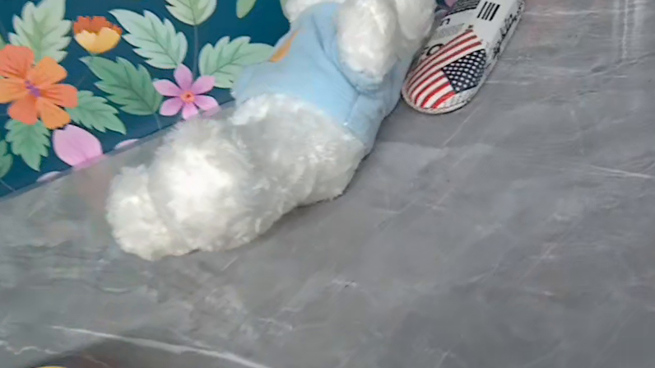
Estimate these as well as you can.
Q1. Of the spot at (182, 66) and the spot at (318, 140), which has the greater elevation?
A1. The one that's higher is the spot at (318, 140).

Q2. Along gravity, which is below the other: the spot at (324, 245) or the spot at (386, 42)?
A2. Of the spot at (324, 245) and the spot at (386, 42), the spot at (324, 245) is lower.

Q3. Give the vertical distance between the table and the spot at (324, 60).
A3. Relative to the table, the height of the spot at (324, 60) is 9.8cm.

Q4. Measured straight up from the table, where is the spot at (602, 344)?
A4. Measured up from the table, the spot at (602, 344) is at 0.0cm.

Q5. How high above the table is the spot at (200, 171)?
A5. Relative to the table, the height of the spot at (200, 171) is 12.3cm.

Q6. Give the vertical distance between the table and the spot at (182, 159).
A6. The spot at (182, 159) is 13.0cm above the table.

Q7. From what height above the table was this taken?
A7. The camera is 29.1cm above the table.

